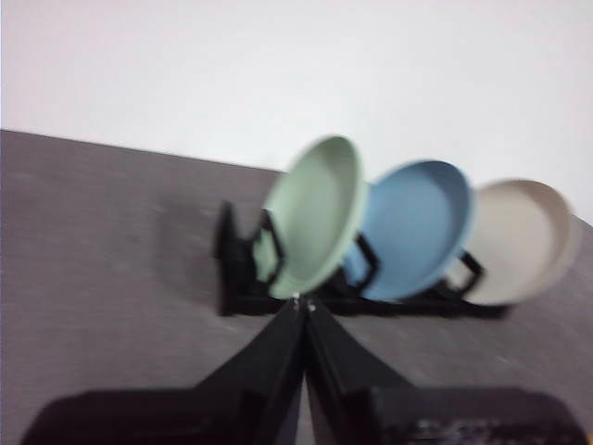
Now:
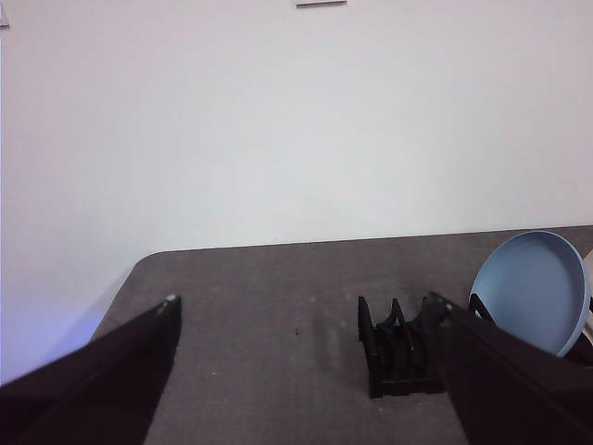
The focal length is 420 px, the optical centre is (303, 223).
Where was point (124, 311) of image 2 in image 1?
out of view
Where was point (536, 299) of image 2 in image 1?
[409, 227]
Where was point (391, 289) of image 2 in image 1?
[254, 212]
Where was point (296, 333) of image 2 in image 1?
[131, 240]
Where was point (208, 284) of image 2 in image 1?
[7, 169]
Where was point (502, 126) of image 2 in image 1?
[390, 67]
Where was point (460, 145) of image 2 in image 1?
[348, 76]
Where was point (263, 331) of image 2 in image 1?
[83, 232]
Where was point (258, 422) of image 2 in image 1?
[57, 335]
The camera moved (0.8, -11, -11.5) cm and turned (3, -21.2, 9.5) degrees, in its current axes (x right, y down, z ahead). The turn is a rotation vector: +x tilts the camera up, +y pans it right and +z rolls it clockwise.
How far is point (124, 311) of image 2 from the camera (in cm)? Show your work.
Same point in image 1: out of view, so can't triangulate
Depth by eye ≈ 76.0 cm
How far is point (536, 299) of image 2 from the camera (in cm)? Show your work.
Same point in image 1: (409, 227)
Lens distortion: small
With the camera's turn undone = (409, 227) rotated by (-3, 21.2, -9.5) degrees = (601, 216)
Parallax in y = 216 - 299 = -83 px
Pixels from centre = 216 - 223 = -7 px
Depth = (focal length · move down - pixels from centre · move ahead) / parallax = (420 · (-11) - (-7) · (-11.5)) / (-83) = (-4620 - 80.5) / (-83) = -4700.5 / (-83) = 56.6 cm
